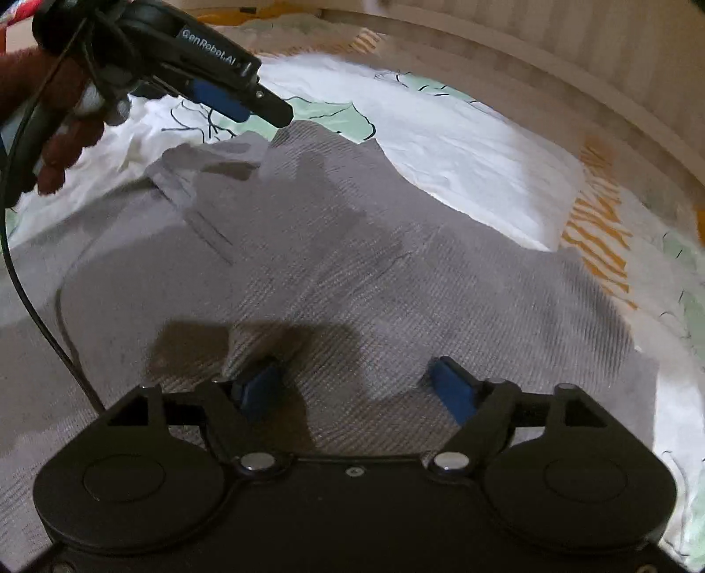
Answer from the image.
The real-world distance between the point at 570,127 and the grey knitted garment at 353,247 is approximately 90.0cm.
The real-world distance between the point at 558,83 and the point at 444,387 is approximately 108.3cm.
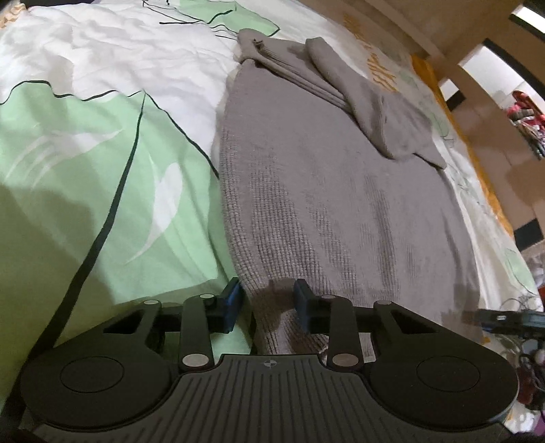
The real-world distance between the grey knit sweater at 324,190 and the point at 130,54 is approximately 24.2cm.
The real-world distance between the bed at 85,143 and the point at 406,151 is approximately 39.0cm.
